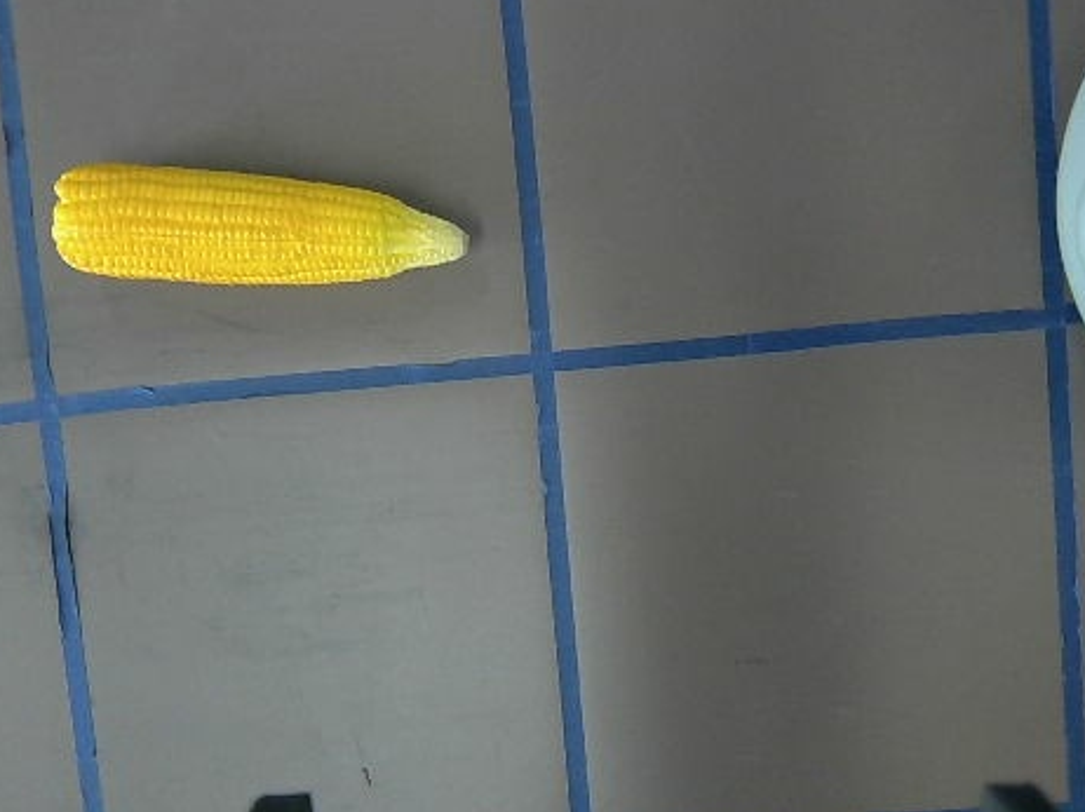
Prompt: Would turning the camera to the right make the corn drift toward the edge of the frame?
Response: yes

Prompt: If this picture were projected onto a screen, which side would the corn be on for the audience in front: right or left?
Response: left

